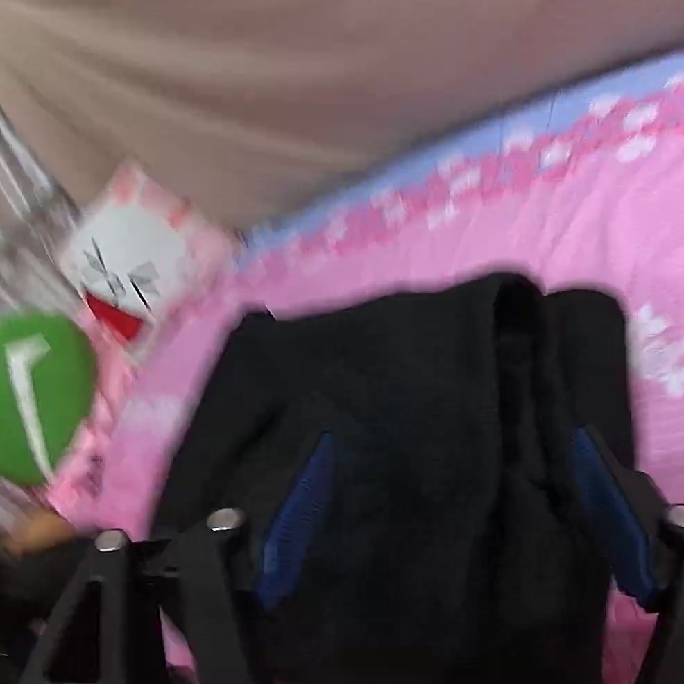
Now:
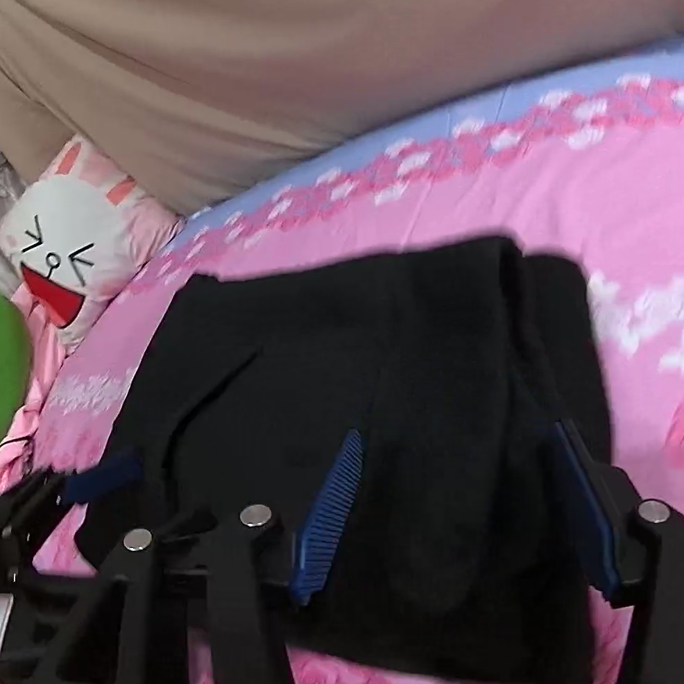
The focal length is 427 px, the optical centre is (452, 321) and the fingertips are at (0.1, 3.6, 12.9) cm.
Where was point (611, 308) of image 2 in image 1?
[659, 347]
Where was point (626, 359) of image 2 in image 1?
[672, 405]
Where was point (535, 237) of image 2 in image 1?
[583, 266]
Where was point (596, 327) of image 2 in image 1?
[639, 369]
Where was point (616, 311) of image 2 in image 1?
[664, 350]
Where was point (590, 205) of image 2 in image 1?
[640, 228]
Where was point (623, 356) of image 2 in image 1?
[670, 402]
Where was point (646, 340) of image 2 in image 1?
out of view
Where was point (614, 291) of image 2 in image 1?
[663, 327]
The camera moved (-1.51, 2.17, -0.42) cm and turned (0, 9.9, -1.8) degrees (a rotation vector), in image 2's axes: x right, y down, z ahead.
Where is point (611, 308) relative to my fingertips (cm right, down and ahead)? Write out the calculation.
In image 1: (659, 347)
Lens distortion: too large to triangulate
Estimated depth ≈ 21.2 cm
Right of the camera ≈ 8.3 cm
Down from the camera ≈ -0.7 cm
Offset = (right, down, depth) - fingertips = (8.3, -0.7, 21.2) - (0.1, 3.6, 12.9) = (8.2, -4.3, 8.3) cm
Would closing now pinch that exact spot? no
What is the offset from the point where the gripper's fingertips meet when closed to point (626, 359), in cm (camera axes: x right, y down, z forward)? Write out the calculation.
In image 1: (672, 405)
Lens distortion: too large to triangulate
Estimated depth ≈ 18.9 cm
Right of the camera ≈ 8.2 cm
Down from the camera ≈ 1.8 cm
Offset = (right, down, depth) - fingertips = (8.2, 1.8, 18.9) - (0.1, 3.6, 12.9) = (8.1, -1.8, 6.0) cm
Would closing now pinch that exact spot? no
